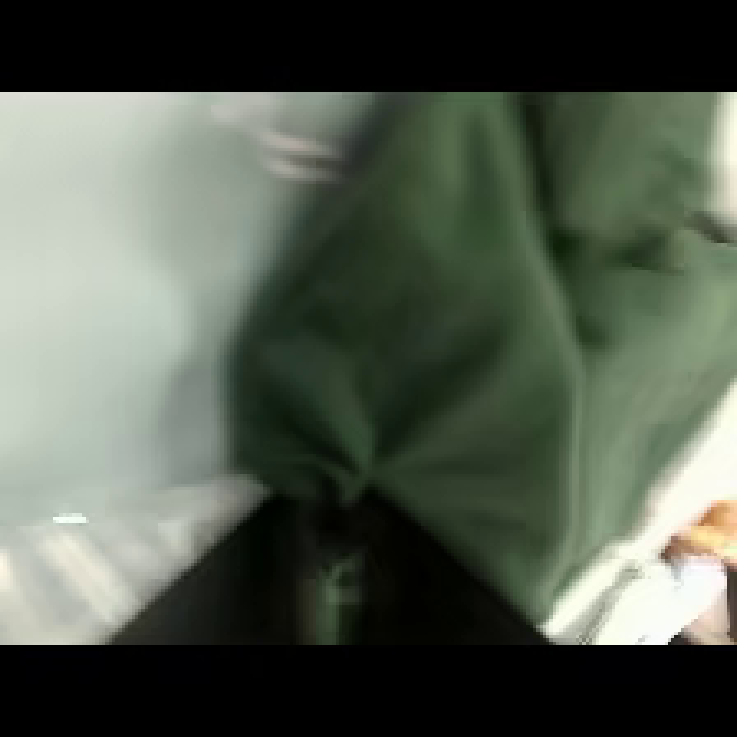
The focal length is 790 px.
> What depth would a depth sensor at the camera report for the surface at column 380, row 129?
0.140 m.
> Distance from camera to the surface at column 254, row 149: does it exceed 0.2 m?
no
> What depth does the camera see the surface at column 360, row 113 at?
The depth is 0.135 m.
